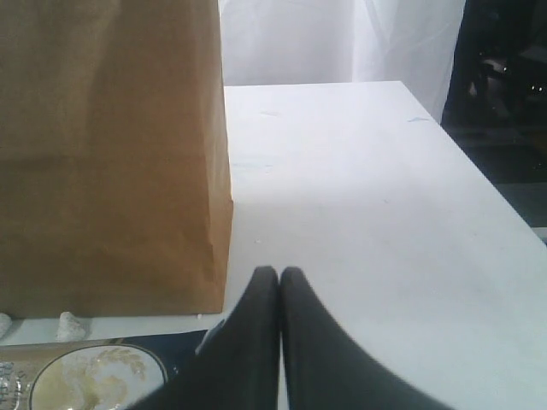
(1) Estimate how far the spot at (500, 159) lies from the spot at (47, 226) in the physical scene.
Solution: 66.8 cm
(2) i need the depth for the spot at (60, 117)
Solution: 23.5 cm
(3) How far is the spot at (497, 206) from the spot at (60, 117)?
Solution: 42.0 cm
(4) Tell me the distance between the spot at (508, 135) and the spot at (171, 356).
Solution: 72.8 cm
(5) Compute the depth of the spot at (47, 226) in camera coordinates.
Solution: 27.7 cm
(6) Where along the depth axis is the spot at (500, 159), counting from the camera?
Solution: 69.3 cm
